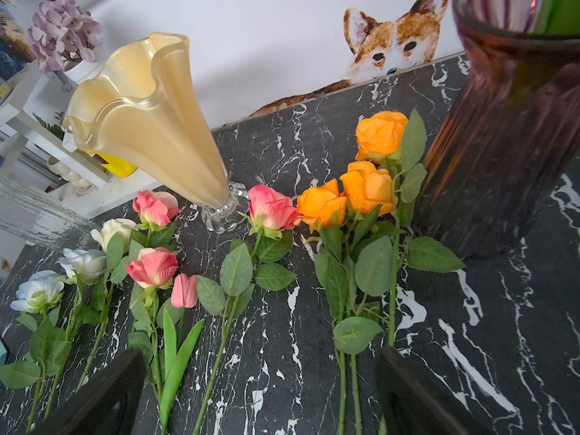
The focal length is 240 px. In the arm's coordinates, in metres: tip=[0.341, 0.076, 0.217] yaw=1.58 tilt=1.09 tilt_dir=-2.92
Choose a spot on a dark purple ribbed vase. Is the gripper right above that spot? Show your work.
Dark purple ribbed vase: at (517, 132)
Spot straight below the gripper: (334, 380)
Offset right in the image ≈ 0.146 m
Offset up in the image ≈ 0.111 m
Image right, in the arm's axes = (cos(yaw), sin(yaw)) = (cos(1.58), sin(1.58)) = (-0.009, 1.000)
Image up, in the arm's axes = (-sin(yaw), cos(yaw)) = (-1.000, -0.009)
Move = offset right * image right + offset up * image up = 0.146 * (-0.009, 1.000) + 0.111 * (-1.000, -0.009) = (-0.112, 0.145) m
Goal = tip + move = (0.341, 0.076) + (-0.112, 0.145) = (0.229, 0.221) m
Length of the move = sqrt((-0.112)^2 + 0.145^2) = 0.183 m
Lined up (within 0.02 m)? 0.183 >= 0.02, so no
